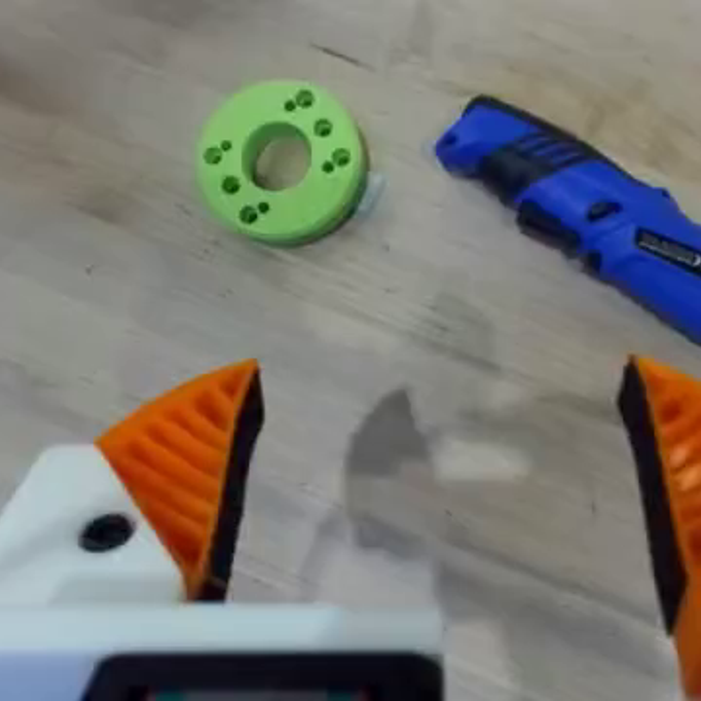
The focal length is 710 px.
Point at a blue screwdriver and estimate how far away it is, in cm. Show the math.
Position in the image: (631, 230)
Opposite edges: (616, 290), (674, 200)
Size in the image = √((674 − 616)² + (290 − 200)²) = 107 px
Real size ≈ 5.2 cm
Distance = focal length × real size / size in the image = 710 × 5.2 / 107 = 34.5 cm
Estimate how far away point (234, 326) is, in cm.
39.1
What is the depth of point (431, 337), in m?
0.385
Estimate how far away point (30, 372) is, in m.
0.394
